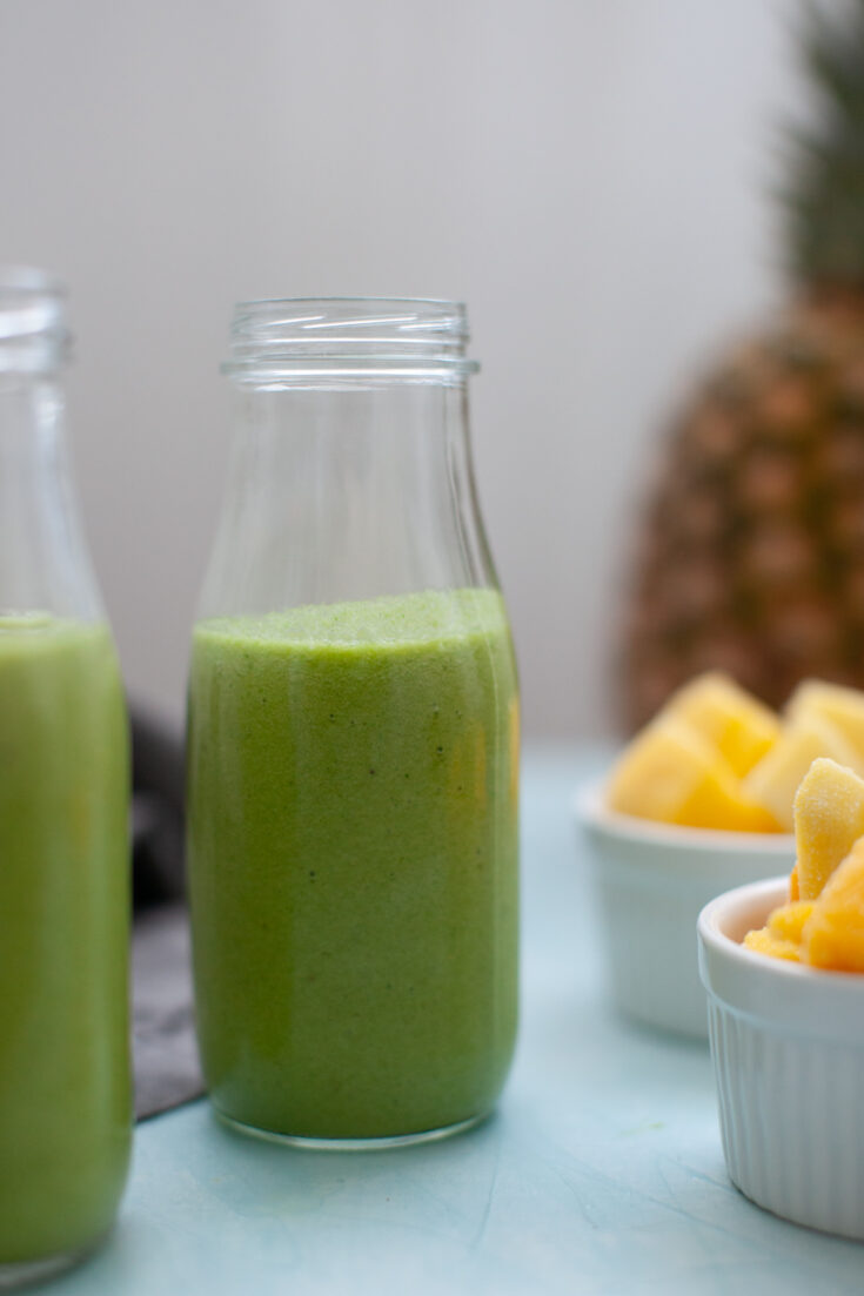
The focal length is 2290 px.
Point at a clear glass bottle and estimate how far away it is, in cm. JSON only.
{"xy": [350, 739], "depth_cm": 44.8}
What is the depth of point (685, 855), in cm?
52.7
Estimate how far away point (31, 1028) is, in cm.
40.1
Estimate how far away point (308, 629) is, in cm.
45.5
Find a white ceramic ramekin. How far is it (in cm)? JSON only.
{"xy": [664, 902], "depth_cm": 53.6}
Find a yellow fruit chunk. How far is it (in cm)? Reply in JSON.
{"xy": [683, 781], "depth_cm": 54.0}
